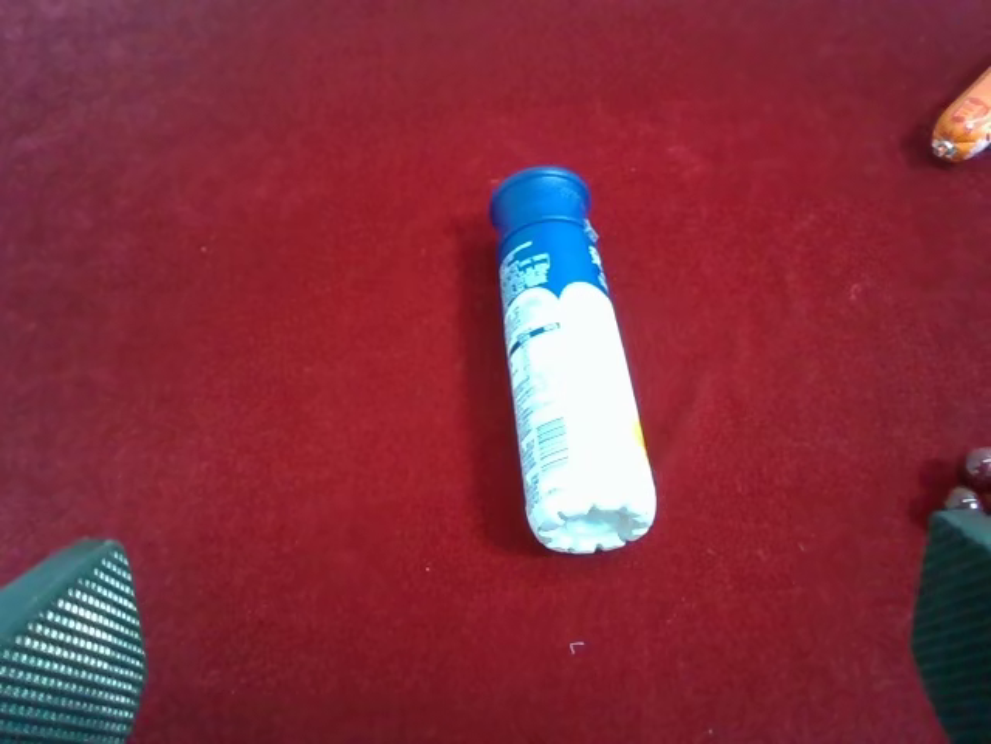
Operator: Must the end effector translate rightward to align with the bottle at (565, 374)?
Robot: Yes.
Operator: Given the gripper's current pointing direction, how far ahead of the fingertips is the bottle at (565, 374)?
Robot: Looks like 0.243 metres.
